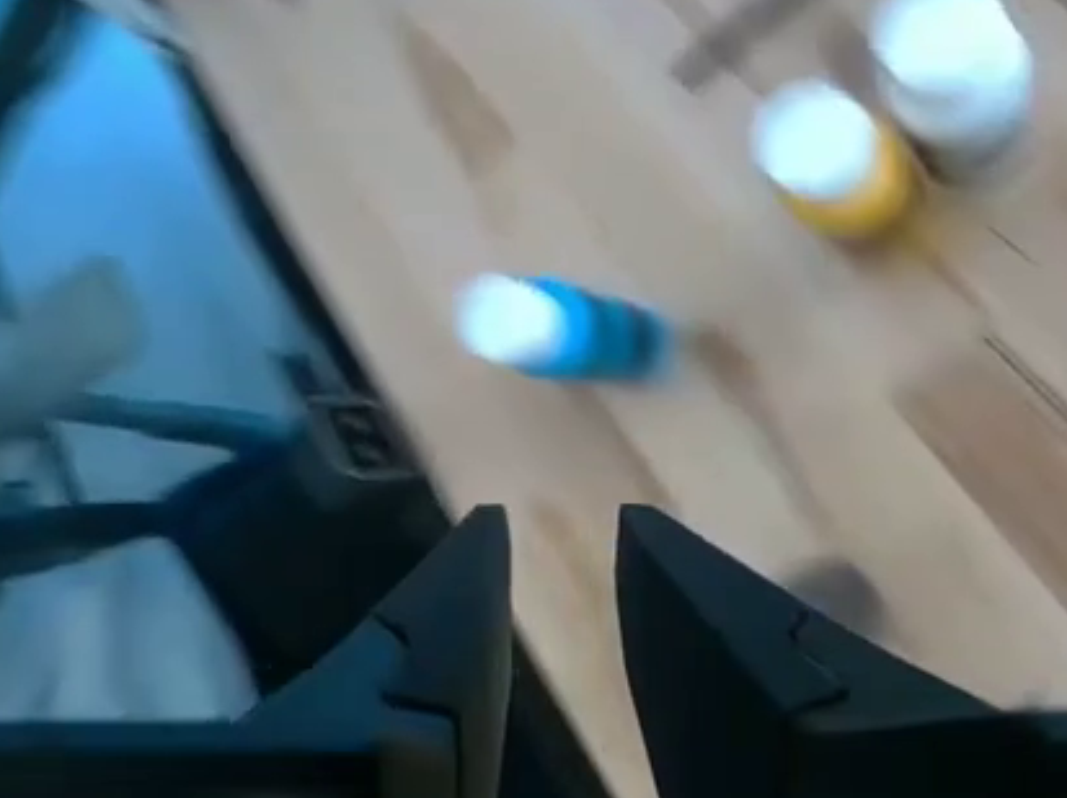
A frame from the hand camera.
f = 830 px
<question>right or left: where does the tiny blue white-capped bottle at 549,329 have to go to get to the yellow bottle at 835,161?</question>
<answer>right</answer>
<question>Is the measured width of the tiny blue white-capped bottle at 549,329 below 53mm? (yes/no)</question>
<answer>Yes.</answer>
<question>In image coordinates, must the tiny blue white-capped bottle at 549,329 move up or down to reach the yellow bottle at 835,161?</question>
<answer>up</answer>
